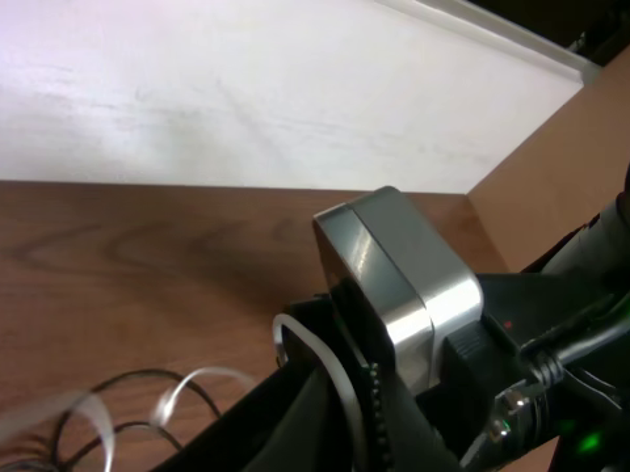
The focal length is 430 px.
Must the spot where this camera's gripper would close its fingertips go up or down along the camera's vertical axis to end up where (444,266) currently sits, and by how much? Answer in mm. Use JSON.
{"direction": "up", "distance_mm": 27}

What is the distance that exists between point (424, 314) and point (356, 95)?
0.575 m

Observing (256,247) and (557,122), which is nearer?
(256,247)

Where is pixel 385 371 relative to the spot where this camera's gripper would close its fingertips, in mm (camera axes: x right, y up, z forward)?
(6, 6, -10)

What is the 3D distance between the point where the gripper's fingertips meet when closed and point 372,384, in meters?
0.013

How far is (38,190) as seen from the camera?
0.565m

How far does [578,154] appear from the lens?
0.799 metres

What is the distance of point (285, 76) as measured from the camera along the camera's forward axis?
0.543 m

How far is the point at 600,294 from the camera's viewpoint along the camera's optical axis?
12.9 cm

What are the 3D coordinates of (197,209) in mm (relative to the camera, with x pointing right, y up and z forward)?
(-173, 40, 657)

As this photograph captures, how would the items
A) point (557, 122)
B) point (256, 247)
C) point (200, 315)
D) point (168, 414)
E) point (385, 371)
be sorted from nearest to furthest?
point (385, 371)
point (168, 414)
point (200, 315)
point (256, 247)
point (557, 122)

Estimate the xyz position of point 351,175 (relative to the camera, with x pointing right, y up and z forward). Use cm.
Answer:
(6.9, 11.4, 79.4)

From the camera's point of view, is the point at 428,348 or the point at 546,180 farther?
the point at 546,180

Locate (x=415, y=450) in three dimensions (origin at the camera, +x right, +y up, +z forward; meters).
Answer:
(0.014, -0.030, 0.059)

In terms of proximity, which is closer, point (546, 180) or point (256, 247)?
point (256, 247)

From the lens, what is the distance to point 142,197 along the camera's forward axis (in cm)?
62.6

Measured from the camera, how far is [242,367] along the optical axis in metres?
0.554

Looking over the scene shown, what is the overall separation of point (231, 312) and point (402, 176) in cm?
45.8

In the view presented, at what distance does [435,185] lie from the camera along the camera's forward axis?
3.106 feet

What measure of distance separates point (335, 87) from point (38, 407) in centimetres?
49.9

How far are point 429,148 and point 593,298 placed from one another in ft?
2.347

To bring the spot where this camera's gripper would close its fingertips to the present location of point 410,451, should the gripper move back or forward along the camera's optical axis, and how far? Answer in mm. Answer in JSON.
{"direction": "back", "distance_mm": 36}

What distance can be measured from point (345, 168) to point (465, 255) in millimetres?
343

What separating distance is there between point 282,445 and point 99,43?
482mm

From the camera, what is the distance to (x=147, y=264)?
575 millimetres

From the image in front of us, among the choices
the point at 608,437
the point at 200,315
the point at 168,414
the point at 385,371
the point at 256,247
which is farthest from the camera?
the point at 256,247

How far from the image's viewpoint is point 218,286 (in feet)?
1.980
